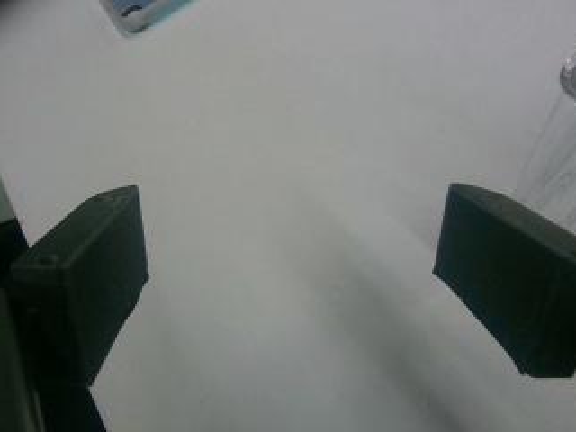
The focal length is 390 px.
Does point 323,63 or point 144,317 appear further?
point 323,63

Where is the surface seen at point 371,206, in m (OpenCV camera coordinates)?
(0.035, -0.004, 0.167)

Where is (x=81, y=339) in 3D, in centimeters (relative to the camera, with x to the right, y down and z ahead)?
(-3.8, 2.3, 6.9)

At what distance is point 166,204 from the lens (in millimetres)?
194

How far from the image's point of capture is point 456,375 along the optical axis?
13.0cm

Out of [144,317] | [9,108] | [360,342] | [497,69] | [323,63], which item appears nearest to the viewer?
[360,342]

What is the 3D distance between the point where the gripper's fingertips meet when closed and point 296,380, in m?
0.058

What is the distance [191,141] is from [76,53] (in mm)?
154

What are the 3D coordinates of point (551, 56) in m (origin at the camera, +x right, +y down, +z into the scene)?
(0.119, -0.072, 0.183)

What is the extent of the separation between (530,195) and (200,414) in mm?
149

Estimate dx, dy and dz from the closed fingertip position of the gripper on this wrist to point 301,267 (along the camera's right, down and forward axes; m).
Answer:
(0.004, 0.012, 0.048)

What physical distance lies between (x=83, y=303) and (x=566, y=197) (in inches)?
6.41

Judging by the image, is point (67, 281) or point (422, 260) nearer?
point (67, 281)

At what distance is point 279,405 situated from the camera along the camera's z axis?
0.137m

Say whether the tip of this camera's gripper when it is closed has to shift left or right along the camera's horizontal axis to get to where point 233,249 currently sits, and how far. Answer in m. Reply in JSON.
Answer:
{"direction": "left", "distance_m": 0.026}

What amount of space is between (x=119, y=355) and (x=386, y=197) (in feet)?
0.429

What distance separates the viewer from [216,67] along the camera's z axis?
0.236 meters

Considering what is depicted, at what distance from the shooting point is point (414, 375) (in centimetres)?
13.3

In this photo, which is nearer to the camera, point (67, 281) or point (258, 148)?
point (67, 281)

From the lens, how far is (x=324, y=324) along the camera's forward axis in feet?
0.484

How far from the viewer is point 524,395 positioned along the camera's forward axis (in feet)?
0.407

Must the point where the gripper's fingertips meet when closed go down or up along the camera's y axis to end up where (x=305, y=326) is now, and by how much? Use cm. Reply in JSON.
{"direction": "down", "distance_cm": 3.4}

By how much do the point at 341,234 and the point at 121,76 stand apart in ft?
0.628

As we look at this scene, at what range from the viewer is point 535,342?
74 mm

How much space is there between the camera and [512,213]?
0.277 feet

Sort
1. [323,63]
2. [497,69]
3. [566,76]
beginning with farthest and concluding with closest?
[323,63]
[497,69]
[566,76]

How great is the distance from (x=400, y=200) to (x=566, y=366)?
0.319 feet
